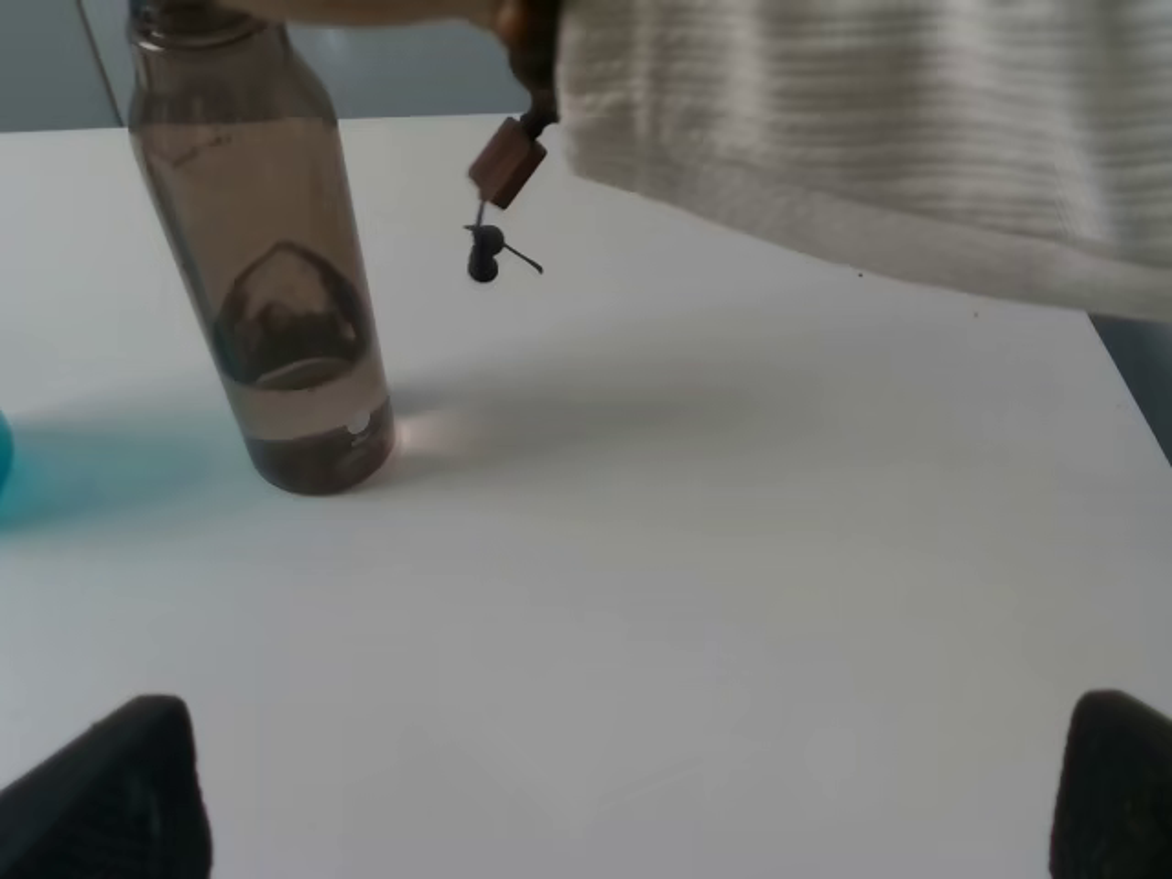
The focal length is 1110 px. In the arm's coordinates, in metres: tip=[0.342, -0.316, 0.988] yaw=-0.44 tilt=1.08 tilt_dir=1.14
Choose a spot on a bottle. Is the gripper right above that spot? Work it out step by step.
Bottle: at (268, 275)
Where the gripper would land: below the picture
Error right in the picture ~ -0.110 m
Error up in the picture ~ 0.246 m
Picture right, in the arm's axes = (cos(yaw), sin(yaw)) = (cos(-0.44), sin(-0.44)) = (0.905, -0.426)
Picture up, in the arm's axes = (-sin(yaw), cos(yaw)) = (0.426, 0.905)
Move = error right * picture right + error up * picture up = -0.110 * (0.905, -0.426) + 0.246 * (0.426, 0.905) = (0.005, 0.269) m
Goal = tip + move = (0.342, -0.316) + (0.005, 0.269) = (0.347, -0.047) m
Distance to move = sqrt(0.005**2 + 0.269**2) = 0.269 m
Lined up (within 0.02 m)? 0.269 >= 0.02, so no
